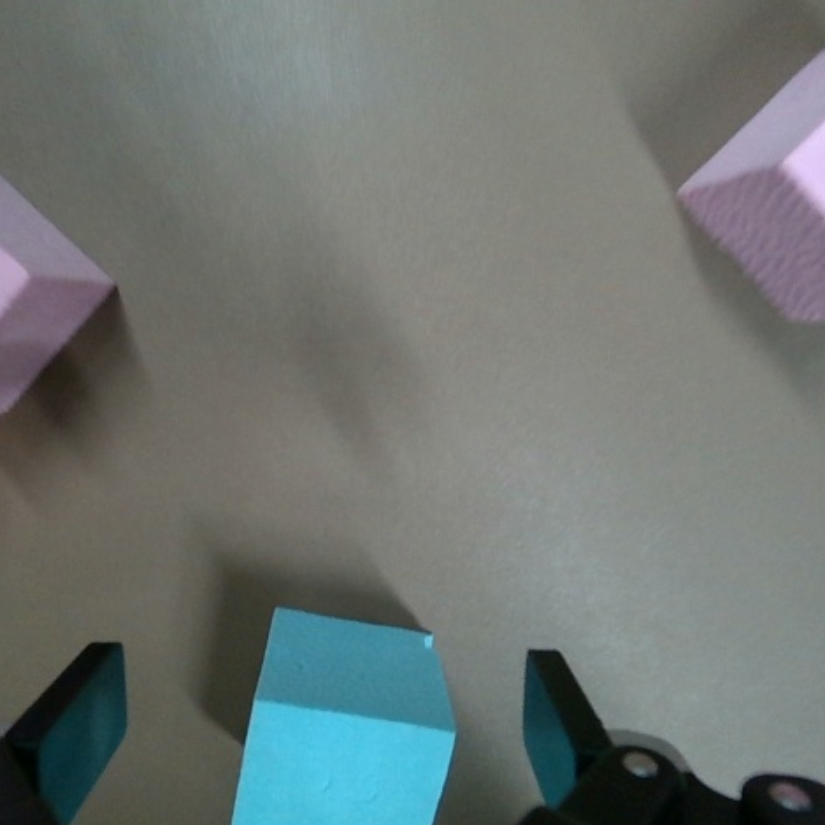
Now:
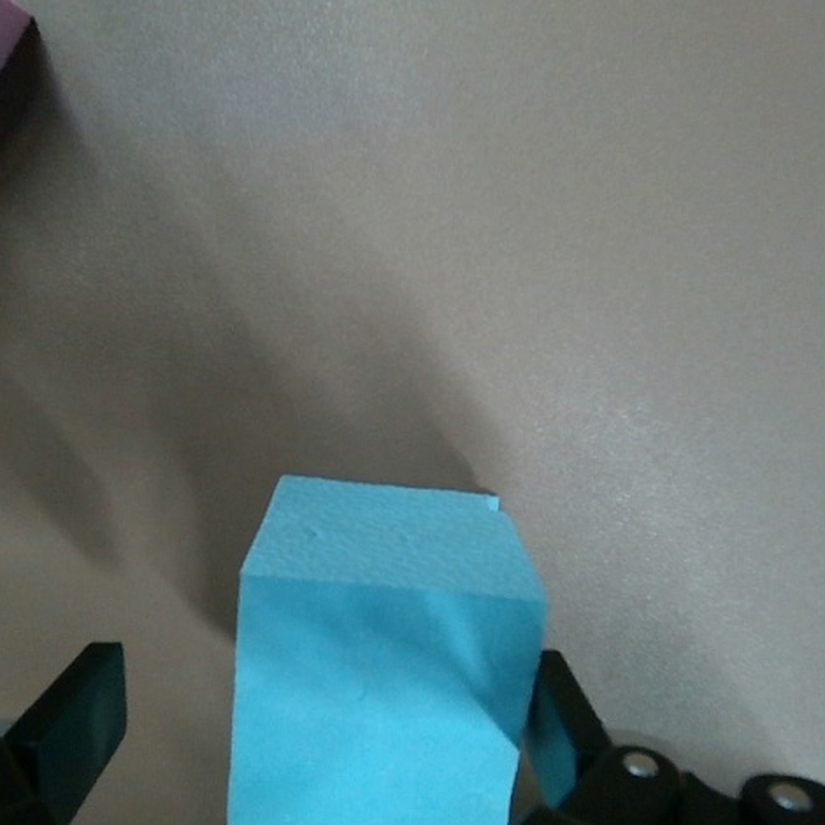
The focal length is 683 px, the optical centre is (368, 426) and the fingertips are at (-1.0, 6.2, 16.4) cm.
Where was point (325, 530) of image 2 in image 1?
[309, 664]
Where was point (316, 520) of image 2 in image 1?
[302, 653]
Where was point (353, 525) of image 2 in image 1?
[328, 659]
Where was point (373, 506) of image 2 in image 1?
[342, 641]
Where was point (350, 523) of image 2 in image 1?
[326, 658]
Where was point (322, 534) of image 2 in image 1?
[307, 667]
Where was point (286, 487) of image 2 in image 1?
[280, 619]
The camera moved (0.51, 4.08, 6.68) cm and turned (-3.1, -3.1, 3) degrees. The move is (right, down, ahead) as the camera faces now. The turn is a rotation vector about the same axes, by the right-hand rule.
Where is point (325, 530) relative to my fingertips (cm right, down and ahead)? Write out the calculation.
Same point in image 1: (309, 664)
Lens distortion: small
With the camera's turn undone = (309, 664) rotated by (3.1, 3.1, -3) degrees = (358, 624)
Disparity in y = 624 - 530 = 94 px
Pixels from centre = 624 - 426 = 198 px
Depth = (focal length * move down - pixels from centre * move ahead) / disparity = (683 * 4.08 - 198 * 6.68) / 94 = (2786.64 - 1322.64) / 94 = 1464 / 94 = 15.6 cm
Right of the camera = (x - centre x) * depth / focal length = (325 - 368) * 15.6 / 683 = -1.0 cm
Down from the camera = (y - centre y) * depth / focal length = (530 - 426) * 15.6 / 683 = 2.4 cm
Offset = (right, down, depth) - fingertips = (-1.0, 2.4, 15.6) - (-1.0, 6.2, 16.4) = (0.0, -3.8, -0.8) cm
Is that point where the fingertips would close? no
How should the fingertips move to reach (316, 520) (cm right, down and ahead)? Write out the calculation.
Same point in image 1: (302, 653)
Lens distortion: small
With the camera's turn undone = (302, 653) rotated by (3.1, 3.1, -3) degrees = (351, 614)
Disparity in y = 614 - 520 = 94 px
Pixels from centre = 614 - 426 = 188 px
Depth = (focal length * move down - pixels from centre * move ahead) / disparity = (683 * 4.08 - 188 * 6.68) / 94 = (2786.64 - 1255.84) / 94 = 1530.8 / 94 = 16.3 cm
Right of the camera = (x - centre x) * depth / focal length = (316 - 368) * 16.3 / 683 = -1.2 cm
Down from the camera = (y - centre y) * depth / focal length = (520 - 426) * 16.3 / 683 = 2.2 cm
Offset = (right, down, depth) - fingertips = (-1.2, 2.2, 16.3) - (-1.0, 6.2, 16.4) = (-0.2, -4.0, -0.1) cm
Is that point where the fingertips would close? no
